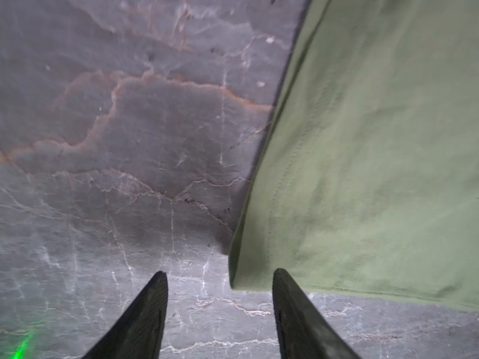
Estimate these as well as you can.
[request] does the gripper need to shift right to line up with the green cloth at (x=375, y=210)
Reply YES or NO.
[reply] YES
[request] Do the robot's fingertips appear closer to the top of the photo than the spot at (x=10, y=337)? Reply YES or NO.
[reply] YES
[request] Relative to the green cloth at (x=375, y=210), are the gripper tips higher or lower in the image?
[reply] lower
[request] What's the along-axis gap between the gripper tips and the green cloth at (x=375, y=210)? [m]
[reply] ~0.039 metres
